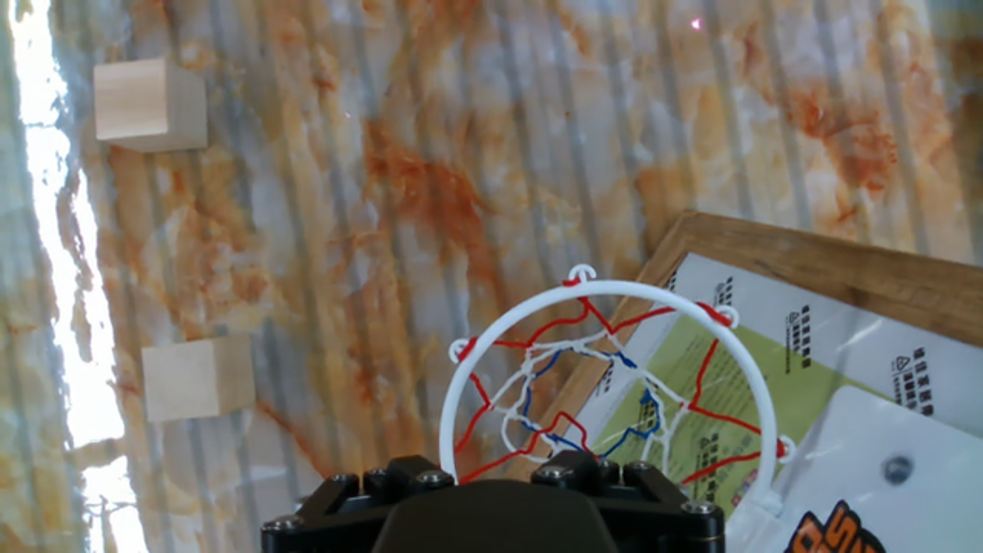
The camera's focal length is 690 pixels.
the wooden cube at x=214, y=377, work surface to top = 6 cm.
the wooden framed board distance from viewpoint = 29 cm.
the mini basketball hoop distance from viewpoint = 56 cm.
